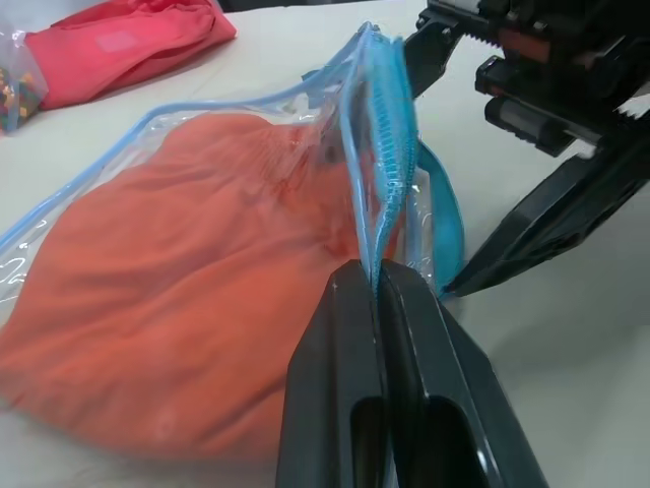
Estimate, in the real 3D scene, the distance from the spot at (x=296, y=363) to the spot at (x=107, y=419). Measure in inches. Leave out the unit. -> 3.9
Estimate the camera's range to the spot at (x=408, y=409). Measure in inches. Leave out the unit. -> 2.4
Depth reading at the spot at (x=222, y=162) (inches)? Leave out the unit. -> 8.5
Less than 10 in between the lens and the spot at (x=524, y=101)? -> yes
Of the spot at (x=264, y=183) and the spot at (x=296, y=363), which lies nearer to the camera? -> spot at (x=296, y=363)
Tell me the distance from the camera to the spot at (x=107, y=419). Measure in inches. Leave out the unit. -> 5.1
